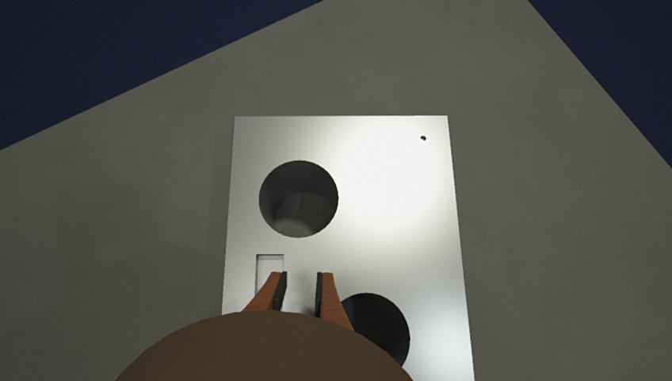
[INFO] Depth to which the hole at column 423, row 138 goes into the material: 0.4 cm
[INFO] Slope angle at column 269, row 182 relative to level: 90 degrees
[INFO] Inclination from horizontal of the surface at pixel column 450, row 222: 0 degrees
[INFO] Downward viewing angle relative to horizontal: 74 degrees
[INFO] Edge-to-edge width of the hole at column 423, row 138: 0.4 cm
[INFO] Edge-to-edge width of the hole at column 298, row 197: 4.6 cm
